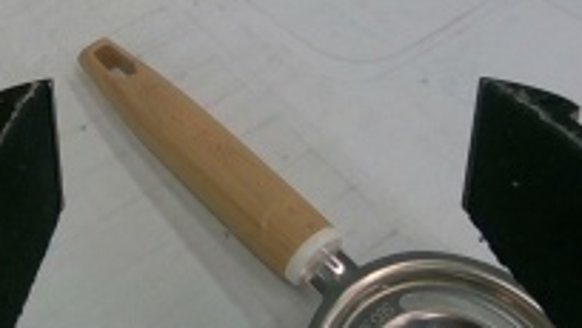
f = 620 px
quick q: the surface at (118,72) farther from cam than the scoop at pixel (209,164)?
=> yes
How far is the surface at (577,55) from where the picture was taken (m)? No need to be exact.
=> 0.25 m
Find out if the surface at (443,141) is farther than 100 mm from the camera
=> yes
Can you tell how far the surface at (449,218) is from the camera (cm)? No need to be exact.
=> 20 cm
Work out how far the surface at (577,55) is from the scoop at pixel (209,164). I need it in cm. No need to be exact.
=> 15 cm
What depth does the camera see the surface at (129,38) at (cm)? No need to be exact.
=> 25 cm
